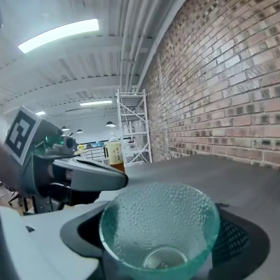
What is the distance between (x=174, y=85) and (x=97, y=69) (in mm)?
2632

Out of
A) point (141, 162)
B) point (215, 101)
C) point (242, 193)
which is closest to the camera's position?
point (242, 193)

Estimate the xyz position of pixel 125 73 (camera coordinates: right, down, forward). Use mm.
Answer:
(-395, -1657, 2455)

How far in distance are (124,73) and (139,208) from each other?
2976 mm

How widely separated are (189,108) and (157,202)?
963 millimetres

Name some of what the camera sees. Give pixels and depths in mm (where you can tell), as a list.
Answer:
- teal dimpled glass cup (160, 234)
- bottle (115, 154): 444 mm
- grey table (243, 178): 260 mm
- brick wall (263, 66)

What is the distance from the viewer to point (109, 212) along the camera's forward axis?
0.080 metres

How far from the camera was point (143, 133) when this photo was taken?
2.311 meters

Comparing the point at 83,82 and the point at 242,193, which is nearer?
the point at 242,193

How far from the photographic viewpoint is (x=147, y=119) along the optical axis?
229.3 centimetres

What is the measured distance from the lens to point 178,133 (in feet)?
3.695

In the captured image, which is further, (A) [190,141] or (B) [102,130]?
(B) [102,130]

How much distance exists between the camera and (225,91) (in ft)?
1.605

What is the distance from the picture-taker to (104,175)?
0.135 meters

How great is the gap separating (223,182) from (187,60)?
3.418 ft

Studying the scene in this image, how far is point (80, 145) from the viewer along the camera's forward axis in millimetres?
2641

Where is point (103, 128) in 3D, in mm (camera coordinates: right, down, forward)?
(-1562, -499, 4485)

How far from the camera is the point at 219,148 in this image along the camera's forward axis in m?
0.577
